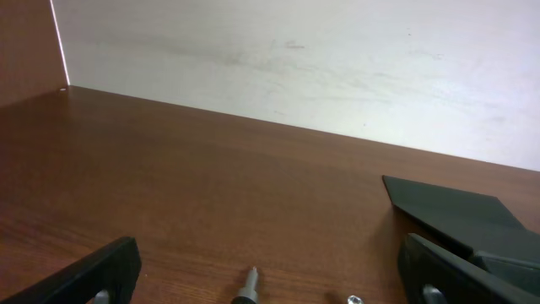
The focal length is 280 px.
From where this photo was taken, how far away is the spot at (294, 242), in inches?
13.0 inches from the camera.
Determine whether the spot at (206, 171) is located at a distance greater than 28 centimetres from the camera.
yes
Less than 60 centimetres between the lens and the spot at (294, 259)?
yes
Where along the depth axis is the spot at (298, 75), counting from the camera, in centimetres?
It's about 57.7 centimetres away.
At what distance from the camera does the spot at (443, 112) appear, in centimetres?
Maybe 57.8 centimetres.
